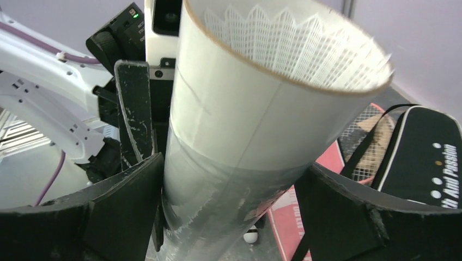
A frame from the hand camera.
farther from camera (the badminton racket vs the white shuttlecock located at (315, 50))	the badminton racket
